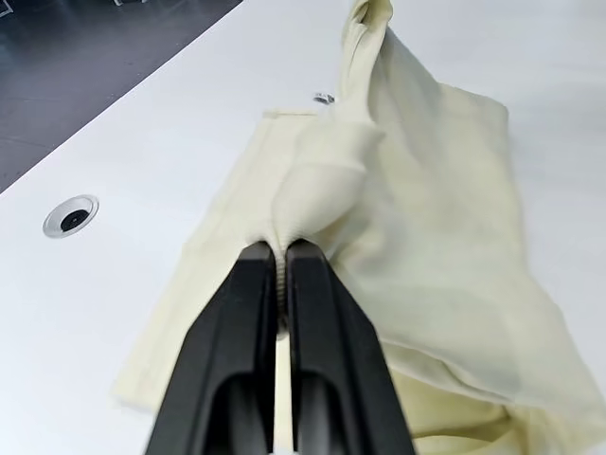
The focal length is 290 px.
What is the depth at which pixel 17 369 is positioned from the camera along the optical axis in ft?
0.721

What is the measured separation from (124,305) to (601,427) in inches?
12.43

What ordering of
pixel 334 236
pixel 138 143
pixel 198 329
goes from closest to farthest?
pixel 198 329
pixel 334 236
pixel 138 143

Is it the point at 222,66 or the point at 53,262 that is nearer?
the point at 53,262

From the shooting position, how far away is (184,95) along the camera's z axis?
1.455 feet

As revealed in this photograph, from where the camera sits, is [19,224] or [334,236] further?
[19,224]

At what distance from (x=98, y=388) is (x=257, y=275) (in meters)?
0.214

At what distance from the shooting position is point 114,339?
22.6 centimetres

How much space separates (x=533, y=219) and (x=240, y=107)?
1.190 feet

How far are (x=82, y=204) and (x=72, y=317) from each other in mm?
143

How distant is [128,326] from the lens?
23.1 centimetres

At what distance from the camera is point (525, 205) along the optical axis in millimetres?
243

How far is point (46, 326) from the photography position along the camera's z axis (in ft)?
0.784

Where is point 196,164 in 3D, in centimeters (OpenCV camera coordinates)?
(-12.5, -9.0, 34.2)

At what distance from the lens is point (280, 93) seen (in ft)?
1.335

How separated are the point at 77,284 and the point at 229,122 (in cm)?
25.8

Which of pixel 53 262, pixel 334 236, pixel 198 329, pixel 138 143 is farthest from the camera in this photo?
pixel 138 143

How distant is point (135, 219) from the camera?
300mm

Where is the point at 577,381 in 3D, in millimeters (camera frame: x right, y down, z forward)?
(140, 72, 144)

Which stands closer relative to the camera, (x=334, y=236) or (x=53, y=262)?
(x=334, y=236)

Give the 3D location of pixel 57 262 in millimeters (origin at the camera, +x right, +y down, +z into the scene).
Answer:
(-237, 22, 279)

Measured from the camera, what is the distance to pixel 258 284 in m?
0.068

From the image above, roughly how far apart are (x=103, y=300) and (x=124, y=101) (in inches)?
13.97
